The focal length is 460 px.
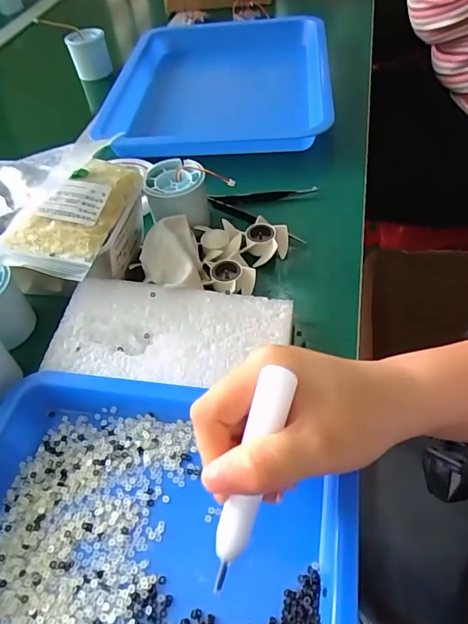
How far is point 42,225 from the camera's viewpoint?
0.326 m

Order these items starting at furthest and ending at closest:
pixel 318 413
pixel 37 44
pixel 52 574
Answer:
1. pixel 37 44
2. pixel 52 574
3. pixel 318 413

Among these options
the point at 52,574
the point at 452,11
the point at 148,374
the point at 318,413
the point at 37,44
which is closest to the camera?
the point at 318,413

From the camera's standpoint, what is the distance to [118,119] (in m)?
0.504

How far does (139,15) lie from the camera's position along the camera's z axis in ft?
4.895

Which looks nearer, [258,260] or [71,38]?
[258,260]

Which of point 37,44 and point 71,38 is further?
point 37,44

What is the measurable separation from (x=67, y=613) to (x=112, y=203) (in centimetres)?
25.8

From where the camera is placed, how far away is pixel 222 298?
0.330 meters

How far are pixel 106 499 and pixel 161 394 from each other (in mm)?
67

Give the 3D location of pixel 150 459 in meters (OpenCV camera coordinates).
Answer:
(-0.051, 0.090, 0.278)

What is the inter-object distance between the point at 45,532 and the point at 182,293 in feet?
0.563

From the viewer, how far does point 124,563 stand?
242 millimetres

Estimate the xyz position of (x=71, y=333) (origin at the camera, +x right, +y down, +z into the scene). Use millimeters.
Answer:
(-115, 15, 322)

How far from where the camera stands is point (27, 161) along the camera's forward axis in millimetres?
369

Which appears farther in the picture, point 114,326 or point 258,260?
point 258,260

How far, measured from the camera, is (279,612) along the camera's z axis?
0.222 meters

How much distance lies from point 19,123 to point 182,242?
3.985 feet

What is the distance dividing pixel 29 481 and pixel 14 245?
159mm

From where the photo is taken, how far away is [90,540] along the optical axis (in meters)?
0.251

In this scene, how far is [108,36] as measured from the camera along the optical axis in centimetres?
132.0

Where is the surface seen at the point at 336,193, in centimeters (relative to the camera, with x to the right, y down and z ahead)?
(9.6, -11.1, 42.9)

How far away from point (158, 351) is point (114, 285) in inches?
2.71
